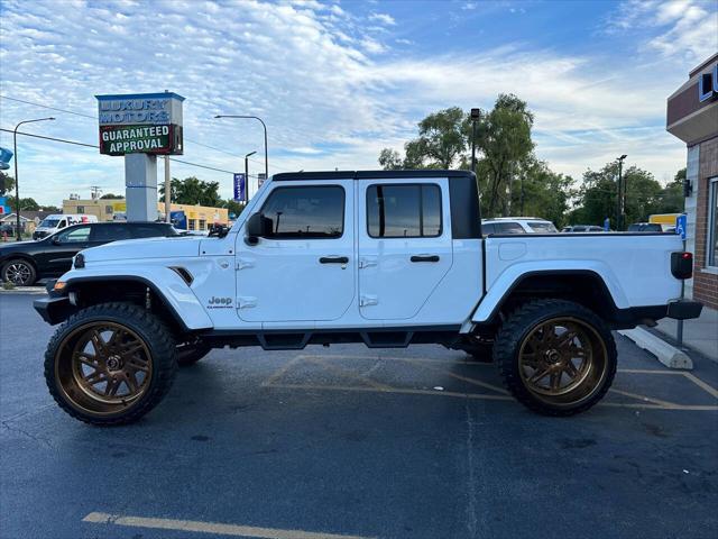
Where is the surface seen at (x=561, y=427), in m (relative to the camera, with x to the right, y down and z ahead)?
(1.68, 1.31, 4.63)

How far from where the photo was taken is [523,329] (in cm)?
471

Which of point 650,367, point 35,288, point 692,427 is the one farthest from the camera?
point 35,288

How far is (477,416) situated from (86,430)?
331 cm

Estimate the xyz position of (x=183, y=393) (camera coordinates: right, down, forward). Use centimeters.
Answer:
(-176, 125, 561)

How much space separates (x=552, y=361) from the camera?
193 inches

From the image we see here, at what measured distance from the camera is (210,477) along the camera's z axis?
147 inches

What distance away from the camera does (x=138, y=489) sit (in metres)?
3.57

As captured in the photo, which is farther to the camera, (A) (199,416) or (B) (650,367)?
(B) (650,367)

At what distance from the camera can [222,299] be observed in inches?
185

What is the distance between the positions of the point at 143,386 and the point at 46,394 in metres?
1.57

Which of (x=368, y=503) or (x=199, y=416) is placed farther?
(x=199, y=416)

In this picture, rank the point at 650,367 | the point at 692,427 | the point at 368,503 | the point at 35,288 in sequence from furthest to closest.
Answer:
the point at 35,288, the point at 650,367, the point at 692,427, the point at 368,503

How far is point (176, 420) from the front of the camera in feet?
15.9

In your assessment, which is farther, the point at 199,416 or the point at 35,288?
the point at 35,288

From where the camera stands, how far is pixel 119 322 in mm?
4641

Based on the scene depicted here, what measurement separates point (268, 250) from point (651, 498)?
325cm

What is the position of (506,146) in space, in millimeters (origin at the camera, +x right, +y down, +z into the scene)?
(11901, -9910, 45000)

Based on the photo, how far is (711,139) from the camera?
1074 centimetres

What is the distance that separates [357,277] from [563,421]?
2152mm

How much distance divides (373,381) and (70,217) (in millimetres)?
49785

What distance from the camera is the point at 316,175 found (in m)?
4.84

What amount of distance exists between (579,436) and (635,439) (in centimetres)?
42
